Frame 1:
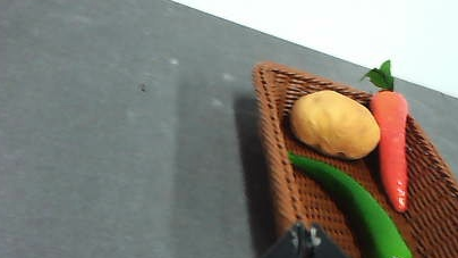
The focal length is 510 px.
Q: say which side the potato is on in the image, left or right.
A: right
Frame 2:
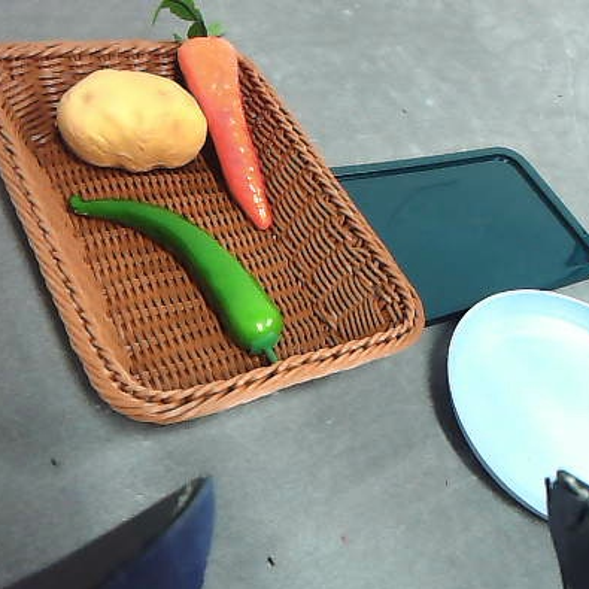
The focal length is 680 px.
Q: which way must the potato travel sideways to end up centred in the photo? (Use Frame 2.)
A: right
